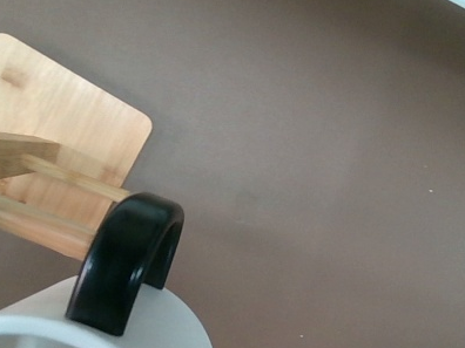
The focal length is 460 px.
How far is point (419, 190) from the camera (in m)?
0.517
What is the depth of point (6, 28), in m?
0.410
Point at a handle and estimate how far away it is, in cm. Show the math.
Position in the image: (135, 241)
Opposite edges: (102, 331), (153, 195)
Size in pixels = sqrt((153 - 102)^2 + (331 - 195)^2) = 145 px
Real size ≈ 4.0 cm
Depth = focal length * real size / size in pixels = 460 * 4.0 / 145 = 12.7 cm
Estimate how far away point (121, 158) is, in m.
0.442
